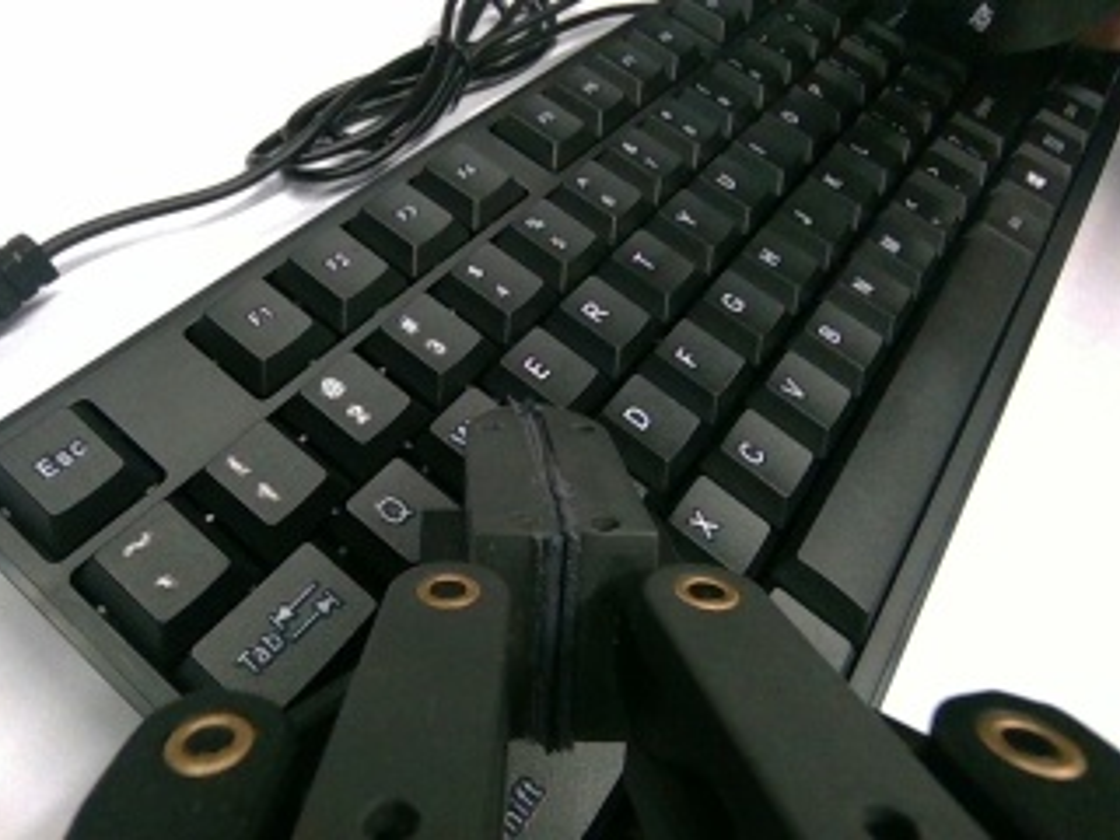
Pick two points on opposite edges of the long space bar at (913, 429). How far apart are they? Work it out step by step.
True span ≈ 1.6 cm
Edges: (875, 410), (950, 448)
Span in the image = sqrt((950 - 875)^2 + (448 - 410)^2) = 84 px
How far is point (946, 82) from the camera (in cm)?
22.1
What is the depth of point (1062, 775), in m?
0.051
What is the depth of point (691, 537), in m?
0.120
